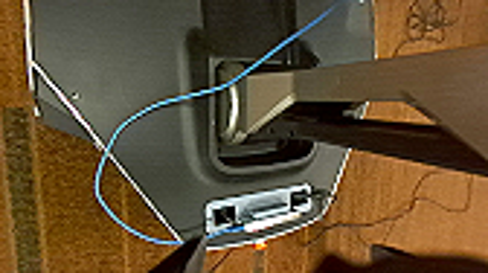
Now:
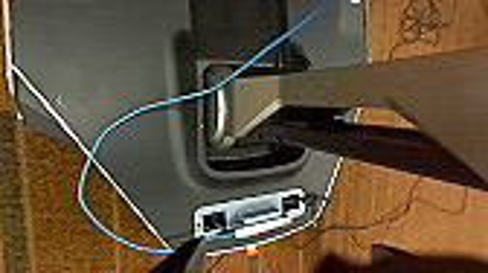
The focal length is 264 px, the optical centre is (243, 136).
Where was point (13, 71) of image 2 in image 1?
[33, 67]
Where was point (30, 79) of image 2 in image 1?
[50, 76]
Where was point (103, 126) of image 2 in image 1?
[118, 121]
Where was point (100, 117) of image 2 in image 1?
[115, 112]
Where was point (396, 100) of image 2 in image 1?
[409, 92]
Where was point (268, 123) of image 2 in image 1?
[281, 117]
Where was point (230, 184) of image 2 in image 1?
[241, 179]
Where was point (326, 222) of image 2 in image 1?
[332, 219]
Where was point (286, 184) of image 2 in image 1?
[294, 179]
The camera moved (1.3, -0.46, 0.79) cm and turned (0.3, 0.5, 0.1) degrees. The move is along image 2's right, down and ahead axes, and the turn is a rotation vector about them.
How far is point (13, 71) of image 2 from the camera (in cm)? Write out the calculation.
Same point in image 1: (33, 67)
Lens distortion: small
Corrected for the turn = (33, 67) rotated by (-0.3, -0.5, -0.1) degrees = (29, 68)
Disparity in x = 29 − 13 = 16 px
Pixels from centre = 29 − 243 = -214 px
Depth = (focal length × move right − pixels from centre × move ahead) / disparity = (264 × 1.3 − (-214) × 0.79) / 16 = (343.2 − (-169.06)) / 16 = 512.26 / 16 = 32.0 cm
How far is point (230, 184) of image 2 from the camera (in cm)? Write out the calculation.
Same point in image 1: (241, 179)
Lens distortion: small
Corrected for the turn = (241, 179) rotated by (-0.3, -0.5, -0.1) degrees = (239, 180)
Disparity in x = 239 − 230 = 9 px, too small to triangulate
Depth ≈ 43.7 cm
